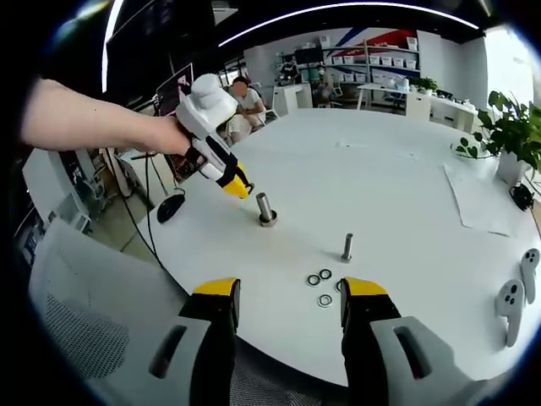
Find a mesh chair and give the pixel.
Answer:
(80,330)

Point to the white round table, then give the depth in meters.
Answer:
[380, 169], 0.429 meters

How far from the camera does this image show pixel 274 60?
4212mm

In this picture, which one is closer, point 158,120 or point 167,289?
point 158,120

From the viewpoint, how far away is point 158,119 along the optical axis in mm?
193

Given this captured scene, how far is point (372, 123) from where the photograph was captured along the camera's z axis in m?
0.733

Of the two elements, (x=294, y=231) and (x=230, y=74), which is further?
(x=230, y=74)

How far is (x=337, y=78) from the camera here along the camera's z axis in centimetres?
393.6

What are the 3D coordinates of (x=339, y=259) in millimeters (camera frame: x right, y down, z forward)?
(87, 92, 265)

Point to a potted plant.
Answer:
(509, 135)

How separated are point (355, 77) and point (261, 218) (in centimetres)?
508.8

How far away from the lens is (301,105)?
11.376 feet

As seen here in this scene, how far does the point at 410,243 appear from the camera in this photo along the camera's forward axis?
25.1 cm

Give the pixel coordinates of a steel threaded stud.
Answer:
(265,205)

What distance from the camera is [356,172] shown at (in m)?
0.439

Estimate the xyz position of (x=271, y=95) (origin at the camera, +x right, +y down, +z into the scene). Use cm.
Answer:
(-20.3, -167.3, 246.2)

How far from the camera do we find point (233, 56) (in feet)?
14.055

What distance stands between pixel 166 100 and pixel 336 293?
0.996 meters

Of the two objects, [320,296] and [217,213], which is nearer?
[320,296]

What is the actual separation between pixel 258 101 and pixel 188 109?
2185mm

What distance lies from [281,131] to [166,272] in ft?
2.374
